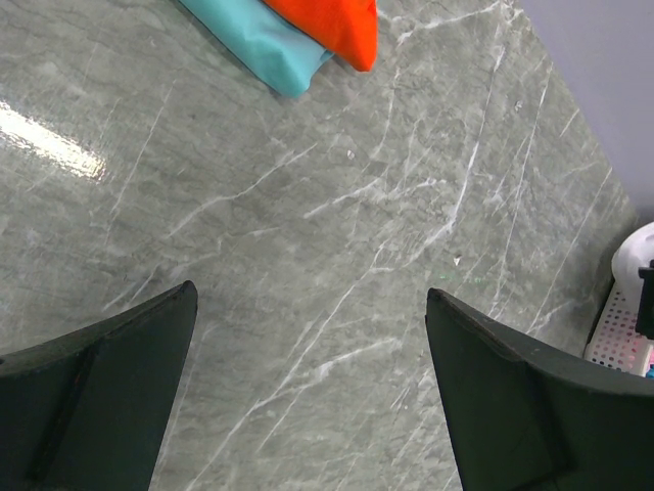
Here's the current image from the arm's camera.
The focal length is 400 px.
the folded pale aqua shirt at (255, 41) depth (from camera): 241 millimetres.
true distance pixel (480, 298) to the folded pale aqua shirt at (255, 41): 358 millimetres.
pixel (291, 173) / pixel (371, 388) distance: 211 millimetres.
spatial distance pixel (156, 62) to pixel (204, 119): 41 millimetres.
